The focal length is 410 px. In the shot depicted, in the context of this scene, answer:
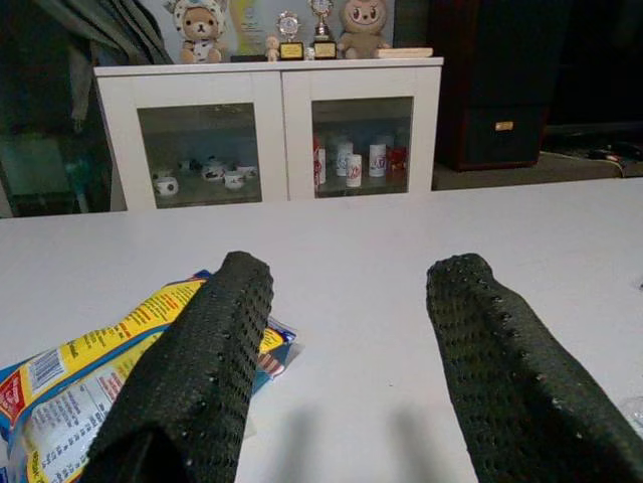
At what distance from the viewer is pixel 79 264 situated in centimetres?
39.7

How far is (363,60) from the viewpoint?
88.0 centimetres

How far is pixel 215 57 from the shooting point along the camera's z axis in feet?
3.39

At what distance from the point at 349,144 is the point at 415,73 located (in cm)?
21.9

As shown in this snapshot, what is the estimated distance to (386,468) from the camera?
7.43 inches

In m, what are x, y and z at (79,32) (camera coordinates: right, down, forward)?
(-0.607, -0.509, 1.007)

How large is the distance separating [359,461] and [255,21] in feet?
3.62

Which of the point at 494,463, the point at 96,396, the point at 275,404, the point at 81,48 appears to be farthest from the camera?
the point at 81,48

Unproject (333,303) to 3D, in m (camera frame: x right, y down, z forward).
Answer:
(0.008, 0.052, 0.320)

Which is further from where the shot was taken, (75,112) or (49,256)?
(75,112)

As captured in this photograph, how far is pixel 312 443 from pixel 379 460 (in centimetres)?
3.4

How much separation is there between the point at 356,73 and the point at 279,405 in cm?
80.4

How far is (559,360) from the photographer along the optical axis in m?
0.06

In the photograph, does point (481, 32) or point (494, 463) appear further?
point (481, 32)

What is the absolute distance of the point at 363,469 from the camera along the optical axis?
0.619ft

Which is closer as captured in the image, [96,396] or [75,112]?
[96,396]

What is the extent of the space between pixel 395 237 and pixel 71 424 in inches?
13.01

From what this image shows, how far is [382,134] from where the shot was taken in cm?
101.1

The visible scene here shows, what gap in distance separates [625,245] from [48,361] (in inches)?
19.00

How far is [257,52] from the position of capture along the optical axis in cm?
107.6

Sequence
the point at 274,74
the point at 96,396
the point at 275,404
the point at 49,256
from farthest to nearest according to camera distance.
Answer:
the point at 274,74 > the point at 49,256 > the point at 275,404 > the point at 96,396

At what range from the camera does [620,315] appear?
0.29m

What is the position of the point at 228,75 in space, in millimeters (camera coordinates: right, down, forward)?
(-199, -338, 850)
